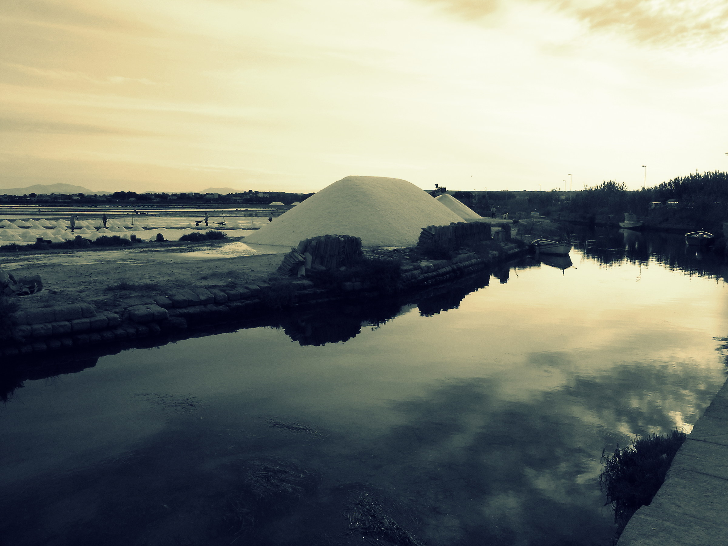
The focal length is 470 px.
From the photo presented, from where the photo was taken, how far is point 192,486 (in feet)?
14.9

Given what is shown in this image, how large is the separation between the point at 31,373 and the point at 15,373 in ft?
0.83

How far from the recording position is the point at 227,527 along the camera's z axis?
3979 millimetres

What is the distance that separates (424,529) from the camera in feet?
13.0

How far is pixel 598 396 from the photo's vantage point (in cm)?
691

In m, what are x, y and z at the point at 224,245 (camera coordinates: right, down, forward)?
(-7.12, -1.39, 24.20)

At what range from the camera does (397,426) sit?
5.88m

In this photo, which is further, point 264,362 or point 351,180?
point 351,180

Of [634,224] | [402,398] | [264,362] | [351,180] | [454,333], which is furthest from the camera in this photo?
[634,224]

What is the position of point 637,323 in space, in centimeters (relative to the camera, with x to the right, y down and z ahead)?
(679, 126, 1176)

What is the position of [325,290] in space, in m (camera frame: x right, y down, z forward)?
(-1.11, 0.51, 13.66)

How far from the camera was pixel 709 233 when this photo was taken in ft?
116

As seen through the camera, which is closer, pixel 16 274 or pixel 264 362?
pixel 264 362

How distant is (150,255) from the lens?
19.5 m

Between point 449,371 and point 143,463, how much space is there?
485 cm

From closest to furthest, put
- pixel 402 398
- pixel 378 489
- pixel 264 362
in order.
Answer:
1. pixel 378 489
2. pixel 402 398
3. pixel 264 362

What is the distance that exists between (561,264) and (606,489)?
22009mm

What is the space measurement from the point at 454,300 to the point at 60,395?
10.8m

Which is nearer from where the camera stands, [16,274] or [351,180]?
[16,274]

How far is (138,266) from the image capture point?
16.0 meters

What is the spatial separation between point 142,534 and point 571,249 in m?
33.9

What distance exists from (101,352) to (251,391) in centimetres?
363

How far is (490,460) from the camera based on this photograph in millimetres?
5074
